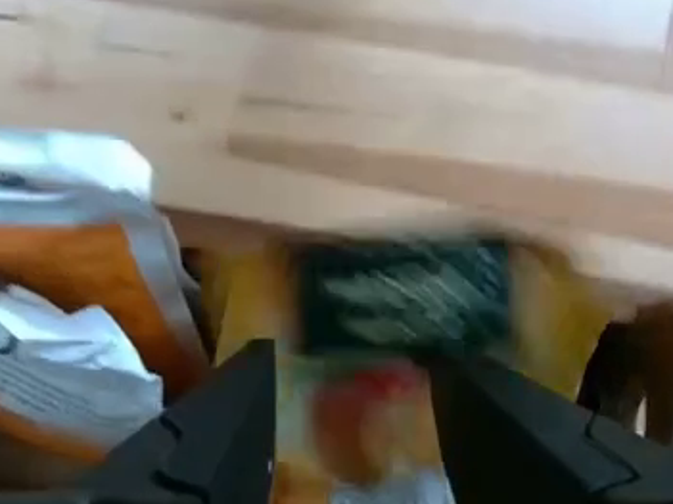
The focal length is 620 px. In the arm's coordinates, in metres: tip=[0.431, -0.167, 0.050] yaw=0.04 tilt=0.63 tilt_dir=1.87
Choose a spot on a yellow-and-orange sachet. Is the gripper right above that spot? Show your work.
Yellow-and-orange sachet: pixel (399, 388)
Where the gripper would land: (361, 363)
Gap right in the image: about 0.007 m
Gap up in the image: about -0.003 m
Image right, in the arm's axes = (cos(yaw), sin(yaw)) = (cos(0.04), sin(0.04)) = (0.999, 0.040)
Image up, in the arm's axes = (-sin(yaw), cos(yaw)) = (-0.040, 0.999)
Move = gap right * image right + gap up * image up = 0.007 * (0.999, 0.040) + (-0.003) * (-0.040, 0.999) = (0.007, -0.003) m
New position = tip + move = (0.431, -0.167) + (0.007, -0.003) = (0.438, -0.170) m
Distance to move = sqrt(0.007^2 + (-0.003)^2) = 0.008 m
Lined up (within 0.02 m)? 0.008 < 0.02, so yes
